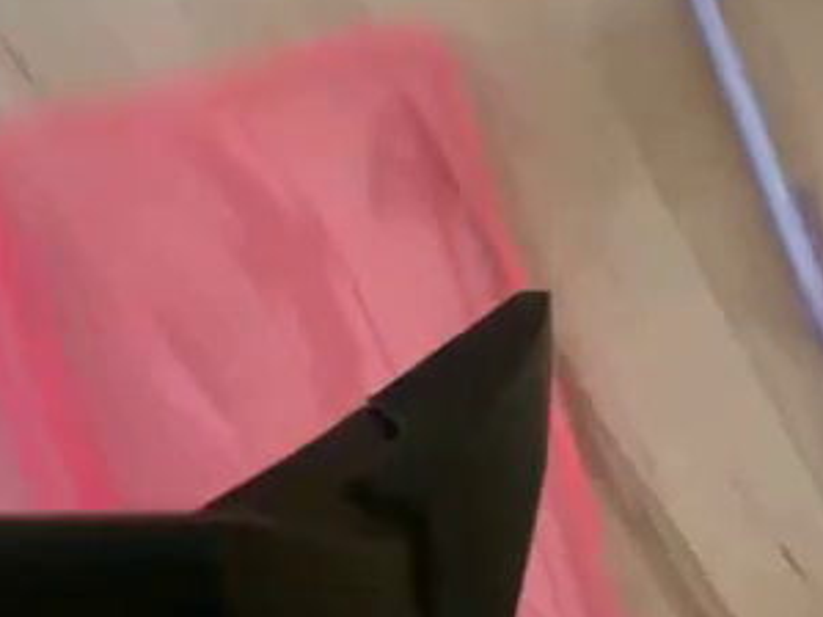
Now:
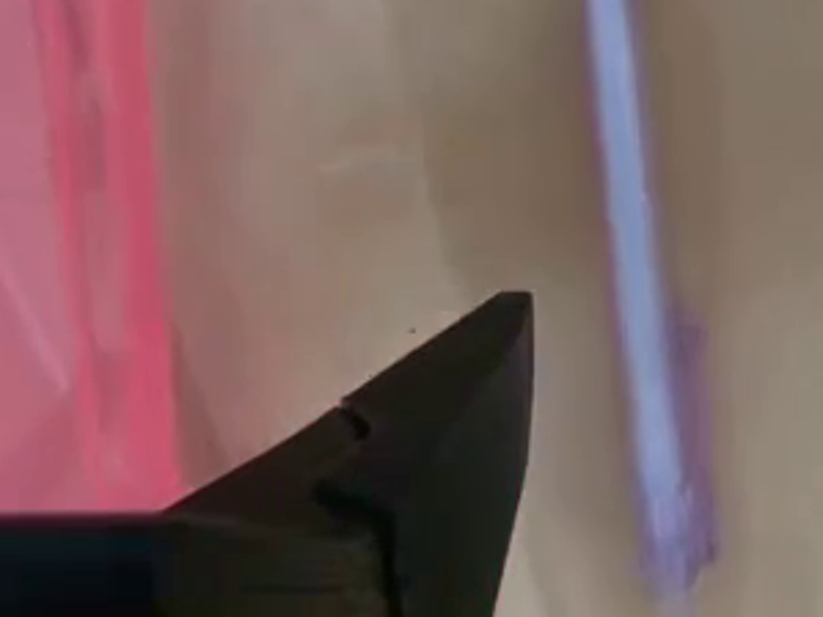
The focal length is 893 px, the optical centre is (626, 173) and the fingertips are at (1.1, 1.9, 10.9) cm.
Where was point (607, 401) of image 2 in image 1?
[771, 250]
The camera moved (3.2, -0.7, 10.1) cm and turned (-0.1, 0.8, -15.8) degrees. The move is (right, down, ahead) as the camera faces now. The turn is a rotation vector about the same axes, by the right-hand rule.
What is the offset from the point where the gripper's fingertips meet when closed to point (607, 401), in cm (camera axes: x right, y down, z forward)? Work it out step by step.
Same point in image 1: (771, 250)
Lens distortion: small
With the camera's turn undone = (771, 250) rotated by (0.1, -0.8, 15.8) degrees = (732, 283)
Parallax in x = 732 - 607 = 125 px
Pixels from centre = 732 - 626 = 106 px
Depth = (focal length * move right - pixels from centre * move ahead) / parallax = (893 * 3.2 - 106 * 10.1) / 125 = (2857.6 - 1070.6) / 125 = 1787 / 125 = 14.3 cm
Right of the camera = (x - centre x) * depth / focal length = (607 - 626) * 14.3 / 893 = -0.3 cm
Down from the camera = (y - centre y) * depth / focal length = (401 - 173) * 14.3 / 893 = 3.7 cm
From the fingertips = (right, down, depth) - fingertips = (-0.3, 3.7, 14.3) - (1.1, 1.9, 10.9) = (-1.4, 1.8, 3.4) cm
Between the fingers? no
